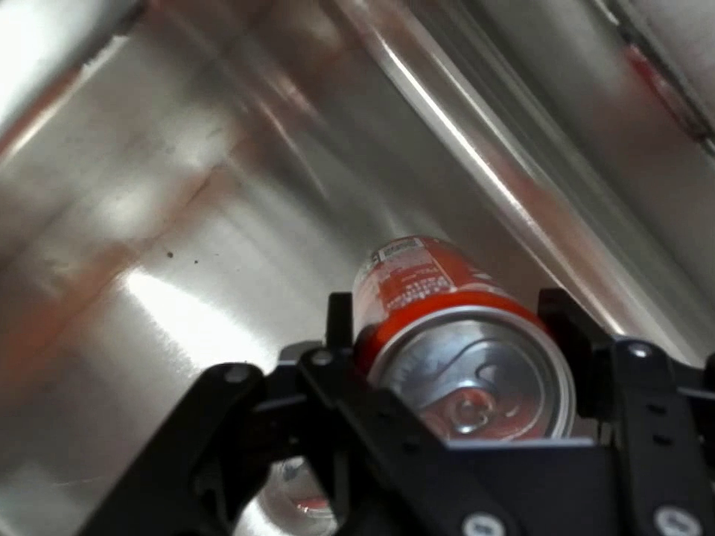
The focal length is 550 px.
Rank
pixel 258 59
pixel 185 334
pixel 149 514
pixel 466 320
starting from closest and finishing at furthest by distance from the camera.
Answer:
pixel 149 514
pixel 466 320
pixel 258 59
pixel 185 334

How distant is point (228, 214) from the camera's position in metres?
0.247

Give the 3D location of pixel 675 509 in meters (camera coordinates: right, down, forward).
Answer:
(0.042, 0.032, 0.073)

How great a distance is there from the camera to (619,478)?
85mm

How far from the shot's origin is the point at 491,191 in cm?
24.1

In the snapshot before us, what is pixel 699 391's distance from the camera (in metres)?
0.118

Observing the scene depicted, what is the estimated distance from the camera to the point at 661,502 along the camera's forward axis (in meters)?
0.074

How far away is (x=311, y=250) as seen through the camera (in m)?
0.250

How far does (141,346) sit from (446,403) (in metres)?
0.173

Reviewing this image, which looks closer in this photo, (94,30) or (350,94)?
(94,30)

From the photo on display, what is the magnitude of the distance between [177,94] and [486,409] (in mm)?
173

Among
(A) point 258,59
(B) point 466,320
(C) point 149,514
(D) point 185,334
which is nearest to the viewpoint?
(C) point 149,514

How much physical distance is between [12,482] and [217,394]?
238 mm

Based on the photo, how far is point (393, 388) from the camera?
0.142m

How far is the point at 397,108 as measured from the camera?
0.235m

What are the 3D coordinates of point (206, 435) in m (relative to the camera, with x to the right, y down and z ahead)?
(-0.027, 0.030, 0.098)

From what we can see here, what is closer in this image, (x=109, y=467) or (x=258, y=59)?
(x=258, y=59)

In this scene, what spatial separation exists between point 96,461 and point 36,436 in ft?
0.105

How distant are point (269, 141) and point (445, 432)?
0.493 ft

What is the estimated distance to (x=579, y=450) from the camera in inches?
3.81

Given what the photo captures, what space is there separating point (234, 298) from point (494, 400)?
5.76 inches

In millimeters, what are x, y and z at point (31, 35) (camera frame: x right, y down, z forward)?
(-88, -63, 147)

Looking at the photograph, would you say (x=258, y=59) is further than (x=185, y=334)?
No
